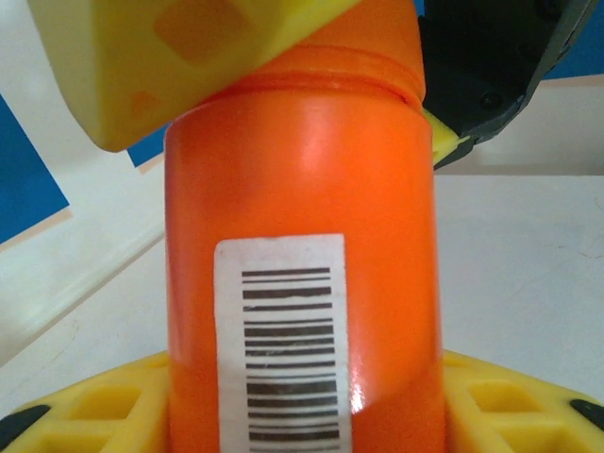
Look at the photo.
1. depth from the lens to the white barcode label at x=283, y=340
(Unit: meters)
about 0.05 m
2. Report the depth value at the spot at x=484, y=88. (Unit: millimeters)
about 109 mm
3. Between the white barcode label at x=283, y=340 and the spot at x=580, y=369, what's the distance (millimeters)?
about 349 mm
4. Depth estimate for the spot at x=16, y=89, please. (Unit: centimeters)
about 48 cm
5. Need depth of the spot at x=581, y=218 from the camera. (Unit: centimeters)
about 45 cm
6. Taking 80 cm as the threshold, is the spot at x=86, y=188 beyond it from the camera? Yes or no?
no
